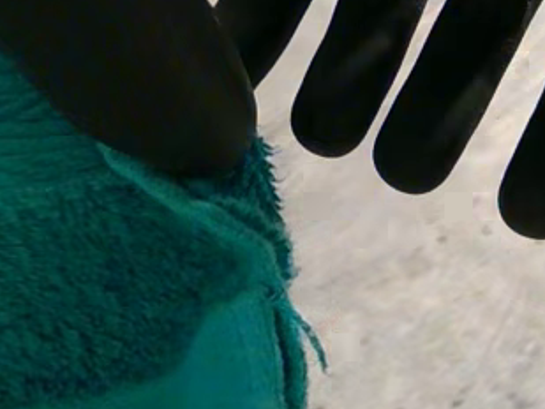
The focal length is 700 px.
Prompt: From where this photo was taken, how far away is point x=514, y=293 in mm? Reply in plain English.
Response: It's 568 millimetres away.

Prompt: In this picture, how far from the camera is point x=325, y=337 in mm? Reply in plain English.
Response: About 532 millimetres from the camera.

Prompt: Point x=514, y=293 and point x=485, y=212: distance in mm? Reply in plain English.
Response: Around 82 millimetres, point to point.

